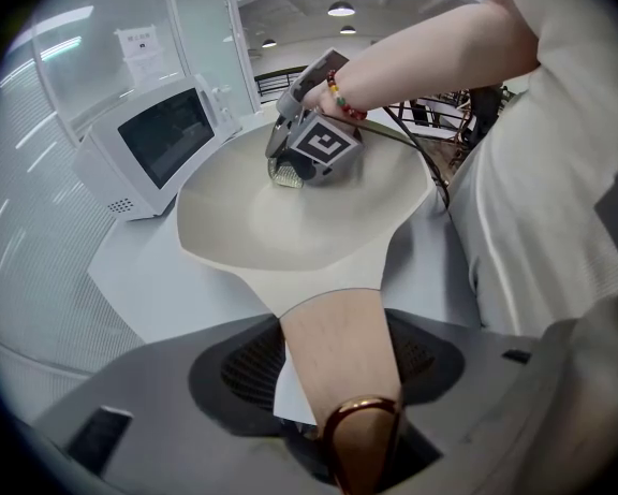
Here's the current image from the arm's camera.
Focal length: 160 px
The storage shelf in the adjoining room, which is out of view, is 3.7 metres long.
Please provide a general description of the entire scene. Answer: A large cream-coloured pan with a wood-toned handle is positioned over a white table, with a white microwave oven to its left. A person in pale clothing, wearing a beaded bracelet, reaches in from the right and holds a gripper device bearing a square black-and-white marker. The device holds a small mesh scrubber inside the pan, and glass panels and hanging lamps are visible in the background.
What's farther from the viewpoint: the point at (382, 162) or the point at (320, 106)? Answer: the point at (382, 162)
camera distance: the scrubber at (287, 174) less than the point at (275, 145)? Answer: no
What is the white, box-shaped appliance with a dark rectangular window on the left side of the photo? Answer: A microwave oven
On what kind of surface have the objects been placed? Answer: A white tabletop
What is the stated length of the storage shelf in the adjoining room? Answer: 3.7 metres
